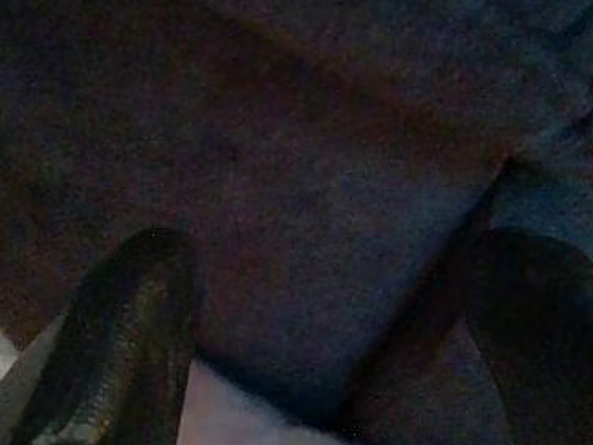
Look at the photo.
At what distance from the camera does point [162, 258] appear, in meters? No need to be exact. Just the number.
0.09
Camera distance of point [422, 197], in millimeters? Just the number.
170
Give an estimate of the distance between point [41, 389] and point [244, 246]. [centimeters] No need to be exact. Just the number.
14
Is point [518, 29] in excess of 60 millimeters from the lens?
yes
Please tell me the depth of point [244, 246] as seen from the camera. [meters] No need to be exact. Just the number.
0.20
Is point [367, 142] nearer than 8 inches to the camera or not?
yes
